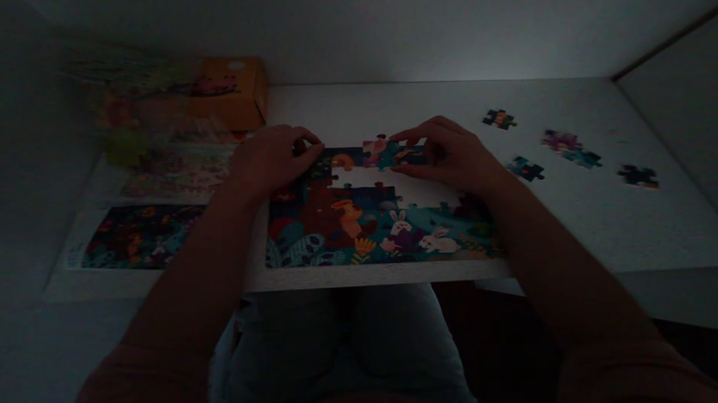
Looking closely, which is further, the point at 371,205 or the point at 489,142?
the point at 489,142

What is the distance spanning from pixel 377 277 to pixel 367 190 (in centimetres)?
15.3

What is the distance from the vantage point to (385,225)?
0.317m

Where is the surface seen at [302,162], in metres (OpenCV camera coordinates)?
(-0.076, -0.069, 0.305)

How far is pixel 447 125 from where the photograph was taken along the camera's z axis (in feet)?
0.961

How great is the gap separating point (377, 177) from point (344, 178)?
0.048m

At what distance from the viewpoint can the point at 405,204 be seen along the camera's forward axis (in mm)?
334

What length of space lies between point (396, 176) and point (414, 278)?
0.184 metres

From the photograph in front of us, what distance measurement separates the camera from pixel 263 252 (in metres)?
0.288

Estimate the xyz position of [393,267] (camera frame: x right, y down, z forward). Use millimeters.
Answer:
(43, 110, 299)

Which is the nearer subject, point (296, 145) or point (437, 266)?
point (437, 266)

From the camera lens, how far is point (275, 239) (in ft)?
0.975

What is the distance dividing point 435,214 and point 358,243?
12.0 centimetres

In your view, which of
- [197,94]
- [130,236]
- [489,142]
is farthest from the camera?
[489,142]

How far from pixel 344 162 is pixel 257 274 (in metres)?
0.235

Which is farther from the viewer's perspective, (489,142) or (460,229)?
(489,142)

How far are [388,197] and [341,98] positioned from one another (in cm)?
25.6

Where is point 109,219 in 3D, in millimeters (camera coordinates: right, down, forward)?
(-333, 32, 286)

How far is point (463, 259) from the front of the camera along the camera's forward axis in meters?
0.311

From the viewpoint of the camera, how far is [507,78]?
1.490 feet

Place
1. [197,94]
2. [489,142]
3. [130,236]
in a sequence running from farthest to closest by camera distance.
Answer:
[489,142]
[197,94]
[130,236]

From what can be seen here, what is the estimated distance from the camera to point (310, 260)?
0.291 m

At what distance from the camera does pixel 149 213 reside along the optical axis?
0.968ft
